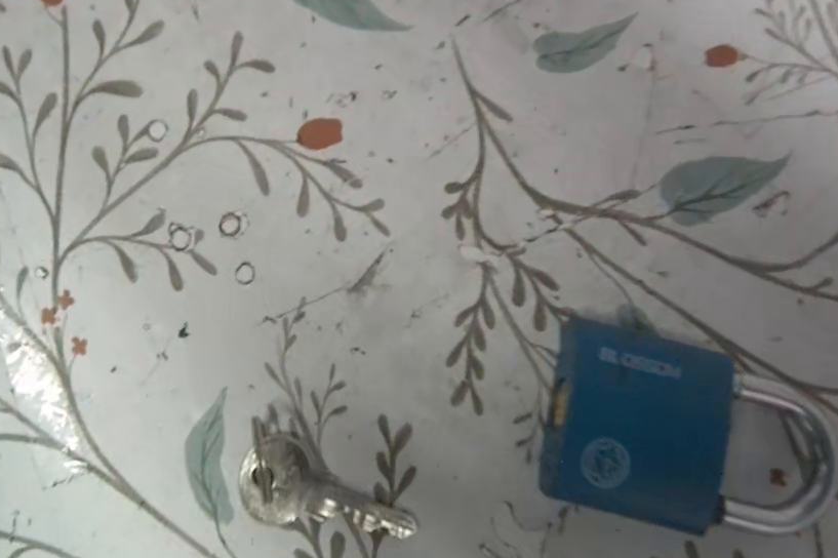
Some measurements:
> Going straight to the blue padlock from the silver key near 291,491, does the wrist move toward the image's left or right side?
right
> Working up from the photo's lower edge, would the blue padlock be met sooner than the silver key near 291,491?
no
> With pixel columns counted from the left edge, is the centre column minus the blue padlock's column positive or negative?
negative
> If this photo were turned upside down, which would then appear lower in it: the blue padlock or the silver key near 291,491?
the blue padlock
